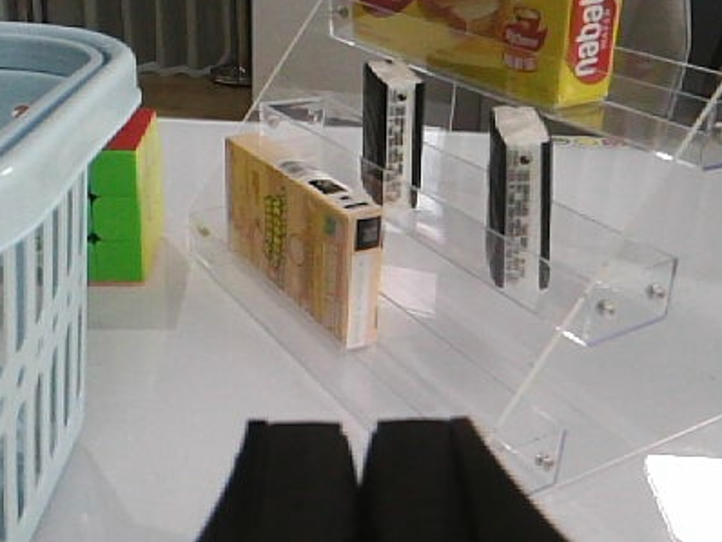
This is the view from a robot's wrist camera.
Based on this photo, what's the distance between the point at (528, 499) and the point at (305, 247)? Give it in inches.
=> 16.6 in
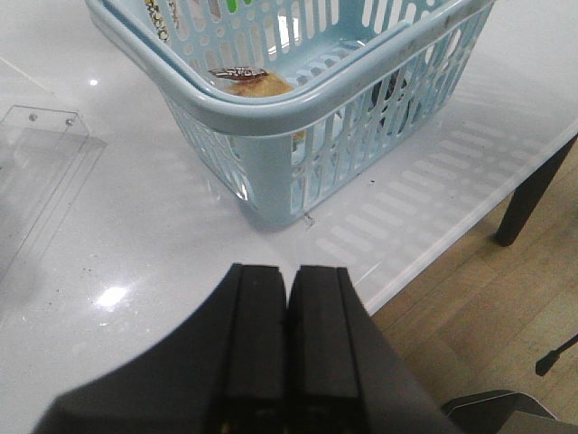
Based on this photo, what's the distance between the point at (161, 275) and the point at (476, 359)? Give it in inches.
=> 34.2 in
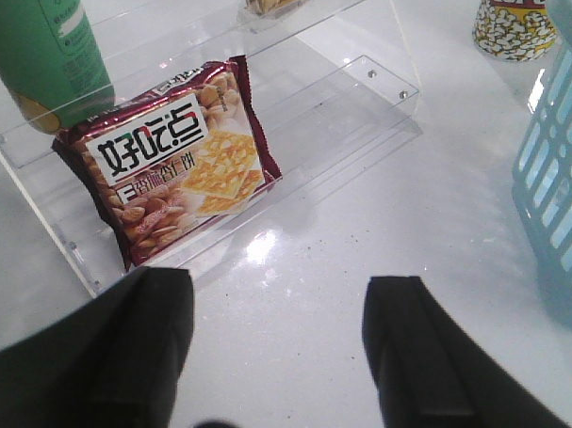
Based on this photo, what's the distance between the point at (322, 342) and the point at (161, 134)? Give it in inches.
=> 7.4 in
